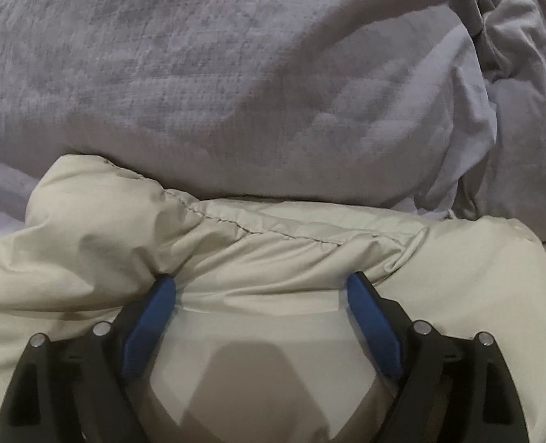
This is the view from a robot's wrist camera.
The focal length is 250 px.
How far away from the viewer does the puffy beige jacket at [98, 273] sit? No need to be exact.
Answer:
That's 8 centimeters.
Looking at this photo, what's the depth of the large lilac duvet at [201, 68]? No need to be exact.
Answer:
8 centimeters or so.
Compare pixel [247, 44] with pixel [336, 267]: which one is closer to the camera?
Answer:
Pixel [247, 44] is closer to the camera.
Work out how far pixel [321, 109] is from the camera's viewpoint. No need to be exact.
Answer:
Roughly 10 centimeters from the viewpoint.
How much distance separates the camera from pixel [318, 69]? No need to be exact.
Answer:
Its depth is about 9 centimeters.
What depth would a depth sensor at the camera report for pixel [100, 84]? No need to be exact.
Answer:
Depth: 8 centimeters.
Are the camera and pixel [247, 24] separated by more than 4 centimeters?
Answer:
Yes
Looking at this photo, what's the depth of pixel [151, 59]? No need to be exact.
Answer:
About 8 centimeters.
